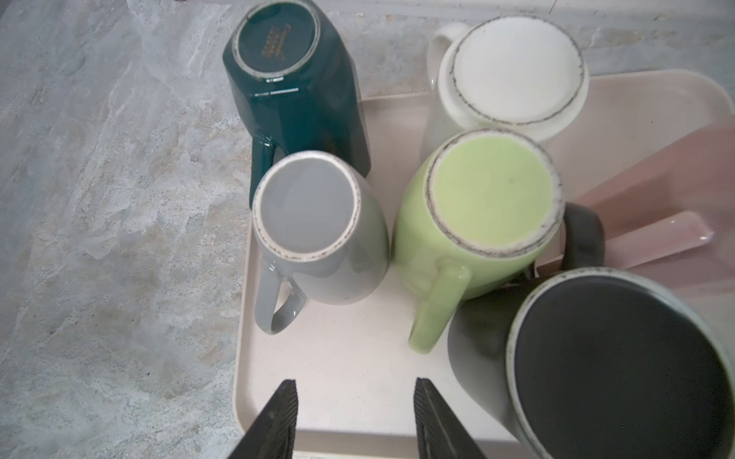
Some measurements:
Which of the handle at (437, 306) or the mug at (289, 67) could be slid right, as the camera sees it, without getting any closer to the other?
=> the handle
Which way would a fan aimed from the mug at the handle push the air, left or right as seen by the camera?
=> right
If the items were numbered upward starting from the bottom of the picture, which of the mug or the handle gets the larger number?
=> the mug
